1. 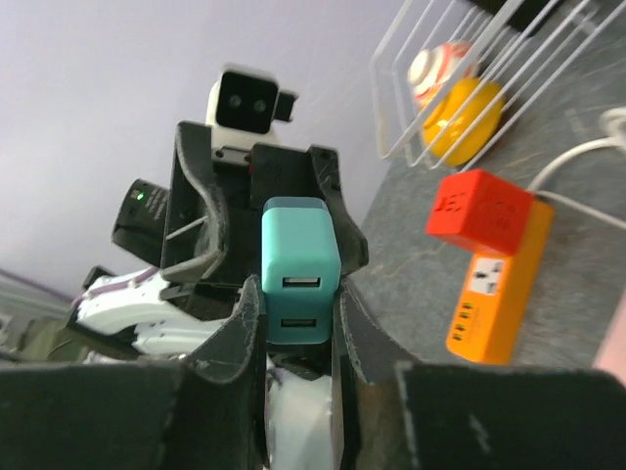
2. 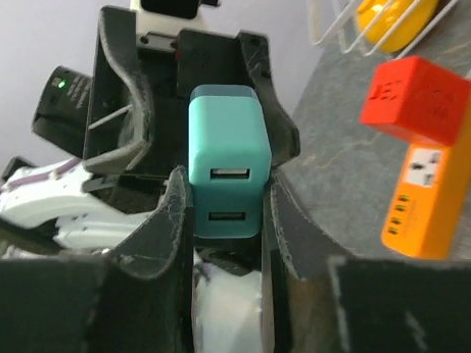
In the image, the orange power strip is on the right.
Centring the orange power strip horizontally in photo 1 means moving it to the left.
